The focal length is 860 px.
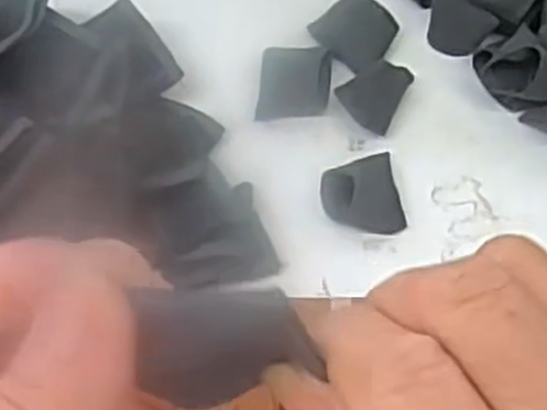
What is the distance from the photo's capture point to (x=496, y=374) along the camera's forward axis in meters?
0.14

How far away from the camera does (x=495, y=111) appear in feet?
1.45

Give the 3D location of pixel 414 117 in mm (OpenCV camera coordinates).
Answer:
(73, -46, 441)

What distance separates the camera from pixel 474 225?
0.41 m

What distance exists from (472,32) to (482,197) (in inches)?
3.50

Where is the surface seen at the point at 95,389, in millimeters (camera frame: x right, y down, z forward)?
(-29, 30, 144)

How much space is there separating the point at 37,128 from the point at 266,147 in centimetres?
11.1

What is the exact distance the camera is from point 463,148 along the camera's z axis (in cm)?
43.5

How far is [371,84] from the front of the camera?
1.404ft

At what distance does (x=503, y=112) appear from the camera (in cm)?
44.3

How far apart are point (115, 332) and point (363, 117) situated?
0.980 ft

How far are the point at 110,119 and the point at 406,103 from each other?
0.15 metres

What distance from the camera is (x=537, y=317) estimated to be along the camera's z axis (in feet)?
0.47

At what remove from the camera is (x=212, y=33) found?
1.512 ft

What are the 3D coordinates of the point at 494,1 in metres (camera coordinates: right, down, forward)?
(0.110, -0.102, 0.423)

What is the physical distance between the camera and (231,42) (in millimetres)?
458
